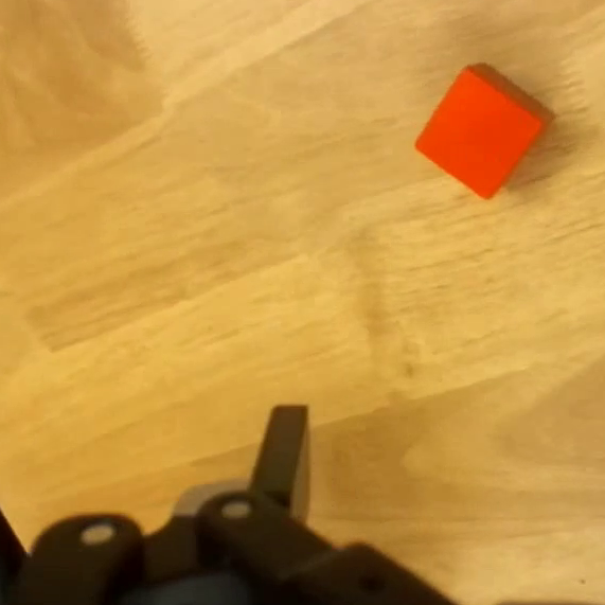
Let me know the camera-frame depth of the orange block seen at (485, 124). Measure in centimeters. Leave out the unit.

26.2

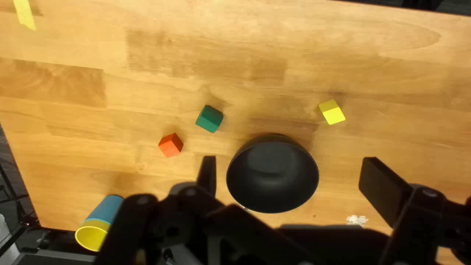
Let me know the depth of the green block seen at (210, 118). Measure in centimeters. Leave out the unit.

47.7

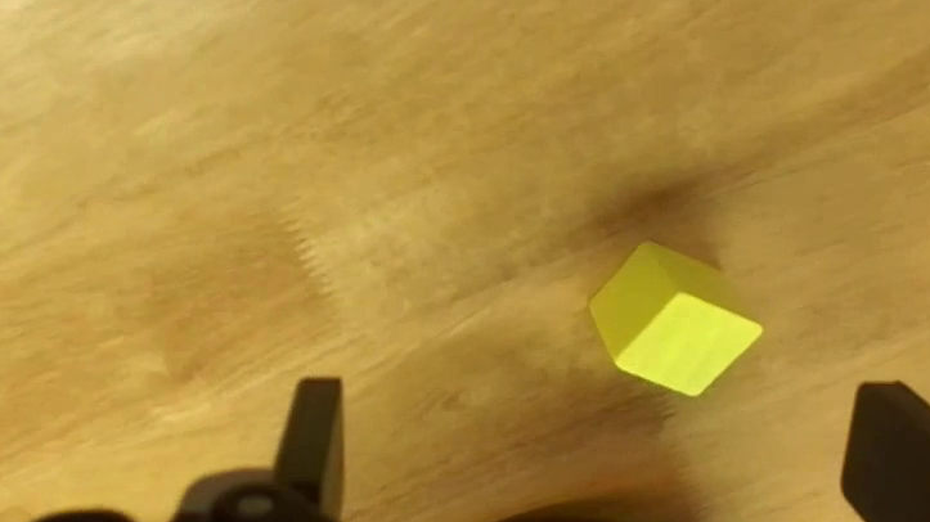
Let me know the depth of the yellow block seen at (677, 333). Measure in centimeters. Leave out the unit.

26.6

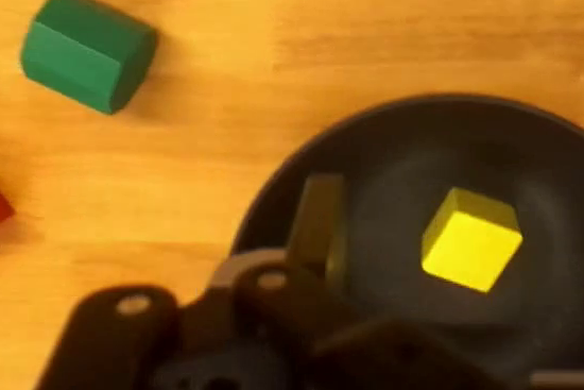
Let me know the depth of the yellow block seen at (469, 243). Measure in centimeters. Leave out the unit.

31.4

